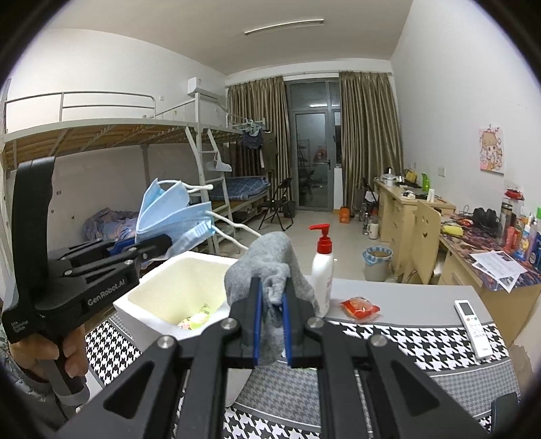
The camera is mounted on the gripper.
Tell me how far it is between the white pump bottle located at <323, 274> and point <252, 403>. Round it.
=> 0.24 metres
what is distance of the grey sock located at <267, 267> to the camera
Round it.
=> 0.12 metres
Estimate depth: the white pump bottle located at <323, 274>. Round it.
=> 0.34 metres
Range to the table located at <423, 341>? Round it.
=> 0.27 metres
How far is the foam box located at <176, 287> from where the picture was taken? Round it.
=> 0.32 metres
Tell me which of point <409, 116> and the red snack packet located at <360, 307> is more distant from the lens.
=> Point <409, 116>
Not the pixel distance, the real one: how far is the foam box located at <176, 287> from the grey sock located at <267, 267>? Round it.
=> 0.26 metres
Report the depth value at point <252, 403>. Round it.
=> 0.22 metres
